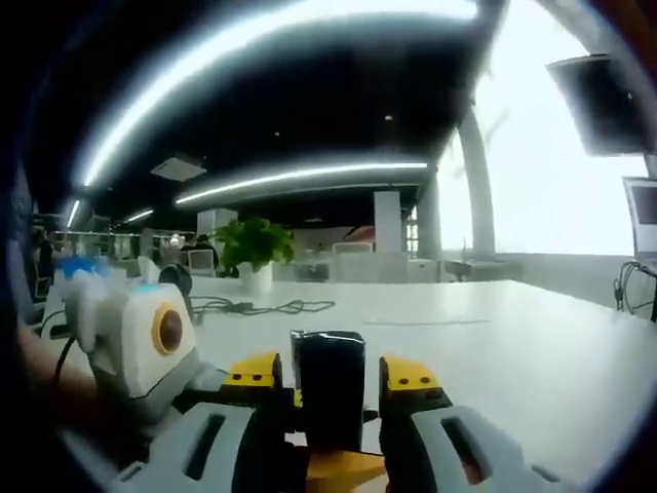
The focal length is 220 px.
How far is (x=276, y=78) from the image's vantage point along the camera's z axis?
169.8cm

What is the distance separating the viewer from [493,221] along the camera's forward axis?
1.79 meters

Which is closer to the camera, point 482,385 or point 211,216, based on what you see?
point 482,385

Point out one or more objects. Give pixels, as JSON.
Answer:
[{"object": "dark squarish cap", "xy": [331, 384]}]

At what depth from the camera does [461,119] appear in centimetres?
216.8

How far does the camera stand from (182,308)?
111 mm

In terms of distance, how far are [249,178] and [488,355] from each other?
4435 millimetres

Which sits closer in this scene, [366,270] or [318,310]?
[318,310]

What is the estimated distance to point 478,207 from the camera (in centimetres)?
212.3

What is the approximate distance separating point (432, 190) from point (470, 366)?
4.38 metres

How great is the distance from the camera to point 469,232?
2.43 m

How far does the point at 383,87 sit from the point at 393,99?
247 mm

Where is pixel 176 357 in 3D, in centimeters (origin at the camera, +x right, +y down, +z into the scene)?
(-10.0, 6.5, 9.4)

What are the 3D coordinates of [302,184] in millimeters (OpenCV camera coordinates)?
(-748, -1420, 4317)

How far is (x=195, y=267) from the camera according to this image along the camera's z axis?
2912 millimetres

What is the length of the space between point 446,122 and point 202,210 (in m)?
5.23

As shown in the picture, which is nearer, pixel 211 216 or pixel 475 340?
pixel 475 340

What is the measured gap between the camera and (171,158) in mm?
2479
